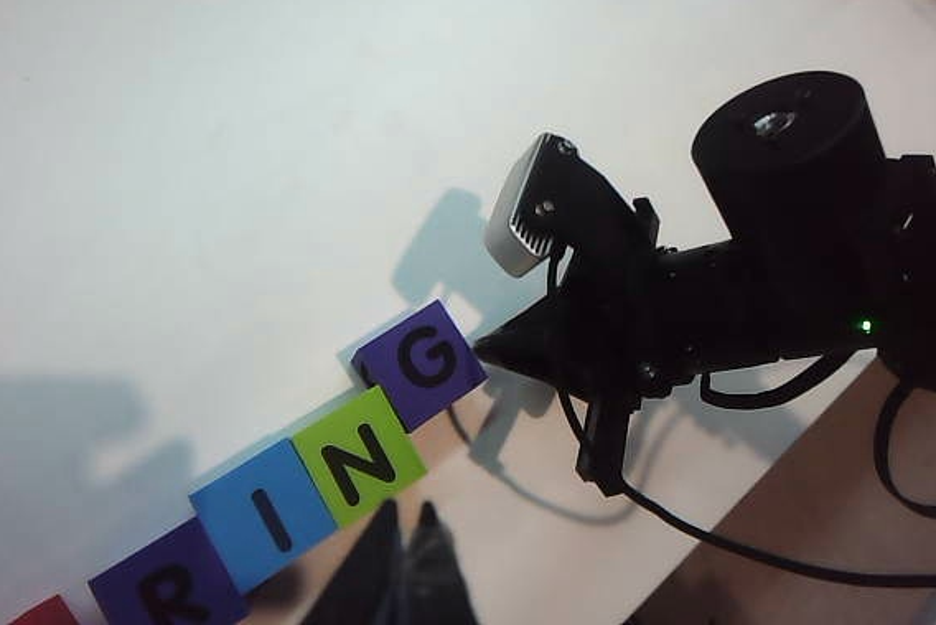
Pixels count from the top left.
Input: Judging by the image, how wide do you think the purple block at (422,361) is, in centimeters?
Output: Looks like 4.9 cm.
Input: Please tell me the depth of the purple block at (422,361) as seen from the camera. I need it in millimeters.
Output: I'd say 388 mm.
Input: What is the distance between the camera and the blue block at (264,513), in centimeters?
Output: It's roughly 35.1 cm from the lens.
